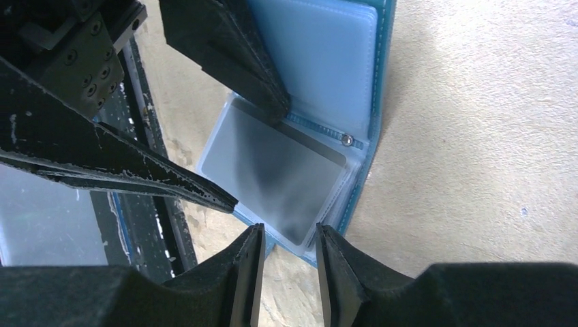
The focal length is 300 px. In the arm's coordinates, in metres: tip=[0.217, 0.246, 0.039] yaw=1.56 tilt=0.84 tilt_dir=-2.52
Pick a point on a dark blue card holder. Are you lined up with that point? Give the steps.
Dark blue card holder: pixel (290, 166)
Going straight down, the gripper lands at: (304, 231)
Offset right in the picture: about -0.011 m
Offset up in the picture: about 0.034 m
Picture right, in the arm's axes = (cos(yaw), sin(yaw)) = (cos(1.56), sin(1.56)) = (0.011, 1.000)
Picture up, in the arm's axes = (-sin(yaw), cos(yaw)) = (-1.000, 0.011)
Move = offset right * picture right + offset up * picture up = -0.011 * (0.011, 1.000) + 0.034 * (-1.000, 0.011) = (-0.034, -0.011) m
Goal = tip + move = (0.217, 0.246) + (-0.034, -0.011) = (0.183, 0.235) m
Distance to move = sqrt((-0.034)^2 + (-0.011)^2) = 0.036 m
Lined up (within 0.02 m)? 0.036 >= 0.02, so no
